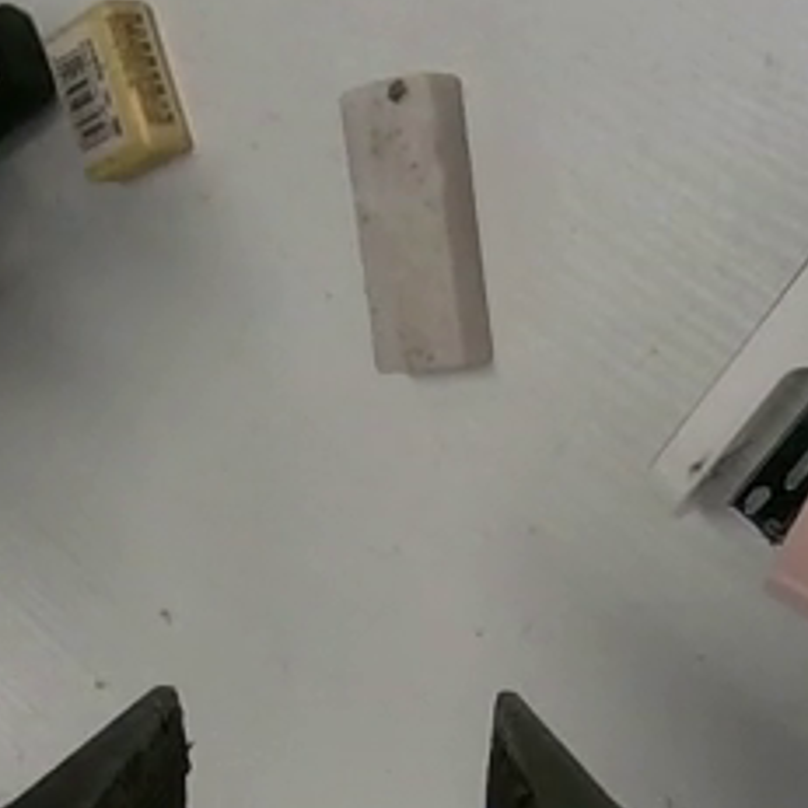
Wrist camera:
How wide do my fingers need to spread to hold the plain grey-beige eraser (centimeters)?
about 2.2 centimetres
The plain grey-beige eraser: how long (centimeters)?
about 5.5 centimetres
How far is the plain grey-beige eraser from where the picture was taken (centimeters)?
about 25.3 centimetres
